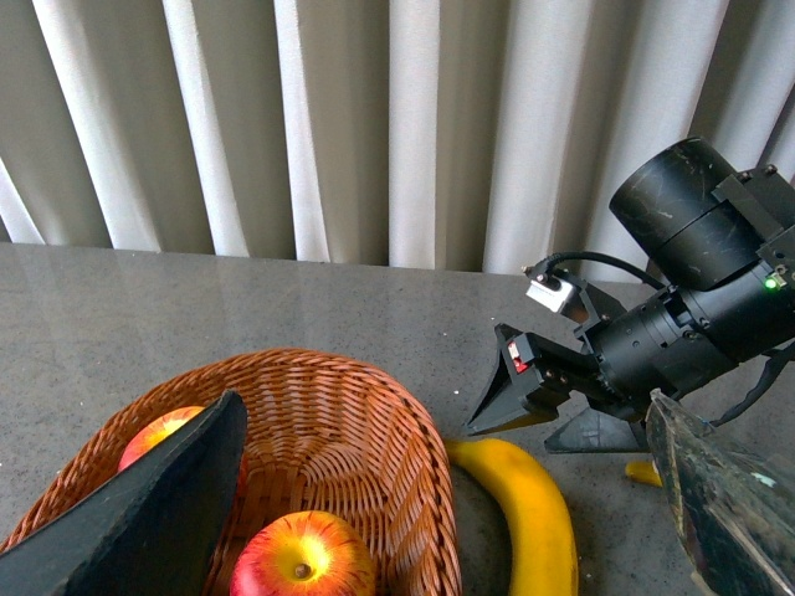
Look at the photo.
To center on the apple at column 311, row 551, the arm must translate left.
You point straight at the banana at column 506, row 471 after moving 0.068 m to the right and 0.206 m down.
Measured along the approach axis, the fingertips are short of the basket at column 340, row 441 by 0.209 m.
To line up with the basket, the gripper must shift left.
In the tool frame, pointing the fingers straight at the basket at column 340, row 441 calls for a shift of 0.053 m to the left and 0.220 m down.
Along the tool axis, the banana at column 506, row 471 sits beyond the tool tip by 0.166 m.
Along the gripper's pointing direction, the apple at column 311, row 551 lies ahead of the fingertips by 0.075 m.
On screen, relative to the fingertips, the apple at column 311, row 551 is lower.
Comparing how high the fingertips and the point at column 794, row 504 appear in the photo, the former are higher.
